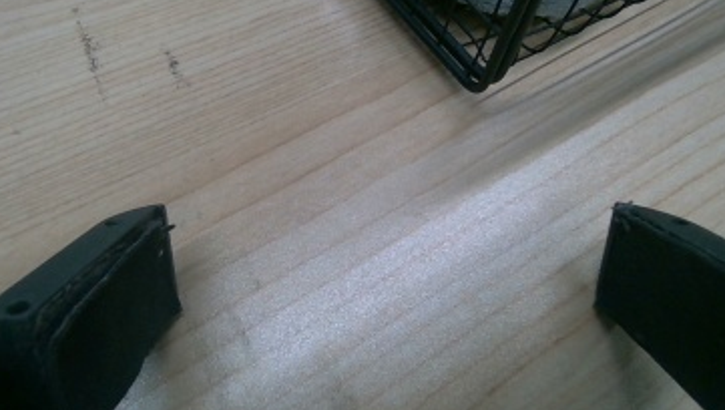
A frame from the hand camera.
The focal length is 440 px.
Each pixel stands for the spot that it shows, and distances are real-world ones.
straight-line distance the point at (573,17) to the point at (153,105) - 5 inches
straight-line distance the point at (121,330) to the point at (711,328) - 4 inches
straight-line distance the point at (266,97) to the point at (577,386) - 4 inches
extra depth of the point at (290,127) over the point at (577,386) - 1 inch
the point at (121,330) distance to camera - 3 inches
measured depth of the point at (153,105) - 5 inches
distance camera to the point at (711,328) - 3 inches
